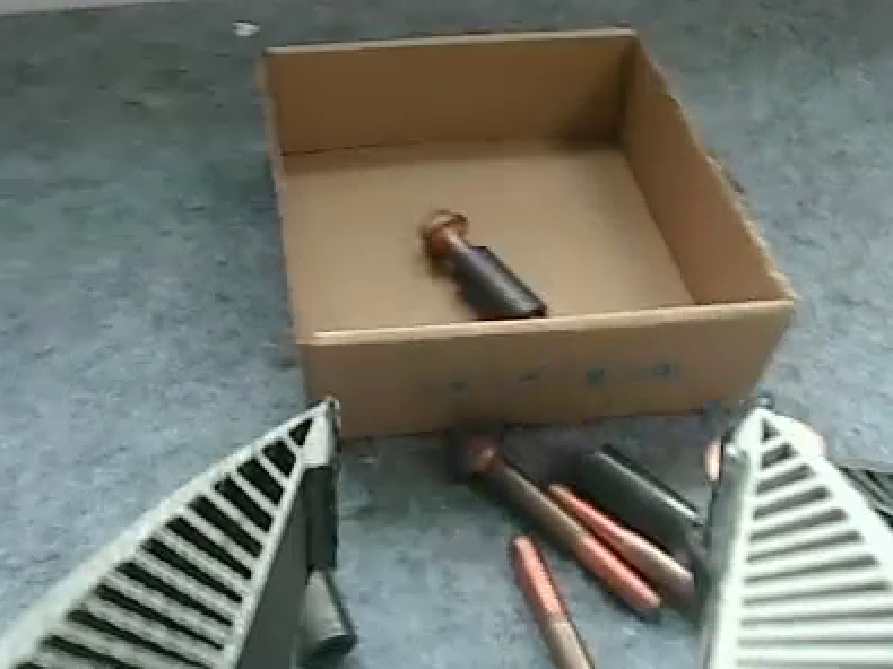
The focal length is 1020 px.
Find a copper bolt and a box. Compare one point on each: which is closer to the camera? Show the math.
Copper bolt: at (478, 459), depth ≈ 31.8 cm
Box: at (555, 136), depth ≈ 44.0 cm
Depths: 31.8 < 44.0
Closer to the camera: copper bolt
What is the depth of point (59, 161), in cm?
41.6
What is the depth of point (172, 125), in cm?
43.7
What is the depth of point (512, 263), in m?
0.388
